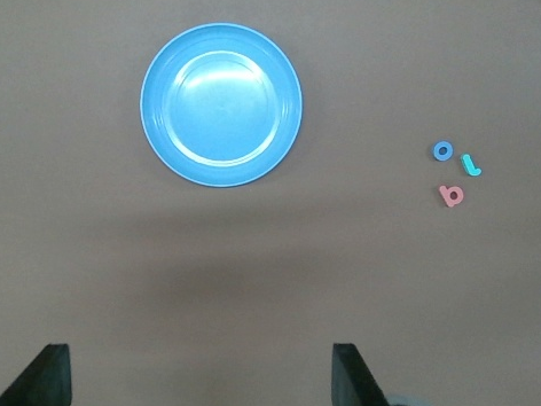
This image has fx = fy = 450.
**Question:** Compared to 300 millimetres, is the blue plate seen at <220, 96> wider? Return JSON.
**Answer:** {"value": false}

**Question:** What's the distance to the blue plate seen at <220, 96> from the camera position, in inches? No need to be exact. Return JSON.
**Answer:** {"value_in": 22}

